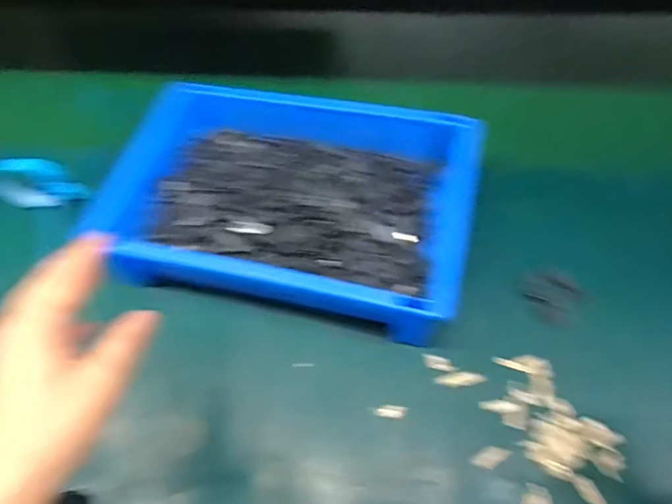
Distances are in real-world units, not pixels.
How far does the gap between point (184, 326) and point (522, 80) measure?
0.65m

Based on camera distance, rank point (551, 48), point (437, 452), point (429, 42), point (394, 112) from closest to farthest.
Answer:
1. point (437, 452)
2. point (394, 112)
3. point (551, 48)
4. point (429, 42)

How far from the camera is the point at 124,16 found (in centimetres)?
85.8

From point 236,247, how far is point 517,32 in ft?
1.90

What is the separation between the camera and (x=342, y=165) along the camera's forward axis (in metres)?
0.47

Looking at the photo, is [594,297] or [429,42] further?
[429,42]

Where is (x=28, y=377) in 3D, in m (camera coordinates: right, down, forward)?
(-0.141, 0.057, 0.222)

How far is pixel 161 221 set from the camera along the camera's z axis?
0.45 metres

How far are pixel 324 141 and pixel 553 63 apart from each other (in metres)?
0.43

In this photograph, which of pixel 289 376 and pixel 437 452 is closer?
pixel 437 452

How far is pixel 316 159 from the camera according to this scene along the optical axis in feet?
1.57

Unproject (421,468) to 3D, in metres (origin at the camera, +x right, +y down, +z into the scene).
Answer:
(0.066, 0.166, 0.372)

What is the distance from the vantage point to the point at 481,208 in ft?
1.73

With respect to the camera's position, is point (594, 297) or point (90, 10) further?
point (90, 10)

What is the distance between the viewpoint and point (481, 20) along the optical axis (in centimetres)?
75.5

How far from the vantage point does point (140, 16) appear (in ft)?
2.83

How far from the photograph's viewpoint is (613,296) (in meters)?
0.41

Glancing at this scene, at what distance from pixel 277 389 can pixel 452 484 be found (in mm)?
156

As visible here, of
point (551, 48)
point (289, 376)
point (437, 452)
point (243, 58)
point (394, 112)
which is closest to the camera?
point (437, 452)

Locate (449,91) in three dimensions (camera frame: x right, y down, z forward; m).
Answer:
(0.199, -0.281, 0.845)

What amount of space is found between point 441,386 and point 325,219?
0.571 ft

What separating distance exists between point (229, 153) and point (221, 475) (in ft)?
0.99

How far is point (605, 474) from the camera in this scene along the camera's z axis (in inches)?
13.76
